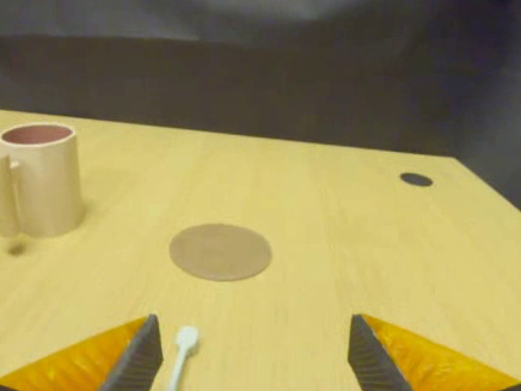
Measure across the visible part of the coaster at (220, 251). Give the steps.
True size ≈ 9.4 cm
Edge pixels: (169, 252), (271, 252)
Apparent size = 271 − 169 = 102 px
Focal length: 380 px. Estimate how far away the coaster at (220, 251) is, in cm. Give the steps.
Distance from the camera = focal length × true size ÷ apparent size = 380 × 9.4 ÷ 102 = 35.0 cm
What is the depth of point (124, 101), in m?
0.70
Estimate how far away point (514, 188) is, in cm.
65.5
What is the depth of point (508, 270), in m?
0.32
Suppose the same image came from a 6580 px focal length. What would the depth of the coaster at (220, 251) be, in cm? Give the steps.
Distance from the camera = focal length × true size ÷ apparent size = 6580 × 9.4 ÷ 102 = 606.4 cm
